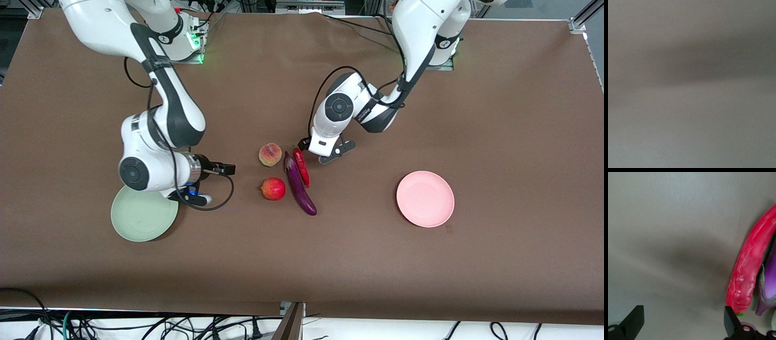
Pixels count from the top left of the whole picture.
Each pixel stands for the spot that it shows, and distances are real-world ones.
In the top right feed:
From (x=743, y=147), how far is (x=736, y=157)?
17 mm

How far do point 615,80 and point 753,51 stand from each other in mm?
130

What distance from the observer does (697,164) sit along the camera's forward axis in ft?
1.103

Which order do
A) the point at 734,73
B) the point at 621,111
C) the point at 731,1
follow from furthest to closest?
the point at 621,111
the point at 734,73
the point at 731,1

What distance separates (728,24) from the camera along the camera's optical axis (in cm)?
24.3

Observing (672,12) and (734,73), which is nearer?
(672,12)

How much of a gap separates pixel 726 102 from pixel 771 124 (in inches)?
2.07

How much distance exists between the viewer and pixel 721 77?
0.891ft

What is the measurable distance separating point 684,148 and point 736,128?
6.1 cm

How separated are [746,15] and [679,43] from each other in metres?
0.059

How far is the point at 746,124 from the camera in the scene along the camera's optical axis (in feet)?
0.996

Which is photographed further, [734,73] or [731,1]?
[734,73]

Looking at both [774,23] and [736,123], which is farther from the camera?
[736,123]

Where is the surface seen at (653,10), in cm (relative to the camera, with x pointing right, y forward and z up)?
(-3.2, 23.4, 6.1)

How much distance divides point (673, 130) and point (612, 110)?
0.068 m

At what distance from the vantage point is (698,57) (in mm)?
260

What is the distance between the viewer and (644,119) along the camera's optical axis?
299 millimetres

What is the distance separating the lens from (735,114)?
0.296 metres

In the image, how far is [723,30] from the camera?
0.807ft

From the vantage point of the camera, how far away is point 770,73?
0.885ft

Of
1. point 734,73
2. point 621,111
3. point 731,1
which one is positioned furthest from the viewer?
point 621,111

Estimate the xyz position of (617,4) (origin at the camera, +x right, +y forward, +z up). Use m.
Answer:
(-0.062, 0.230, 0.067)

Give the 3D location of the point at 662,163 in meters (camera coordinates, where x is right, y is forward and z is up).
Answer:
(-0.035, 0.336, -0.093)
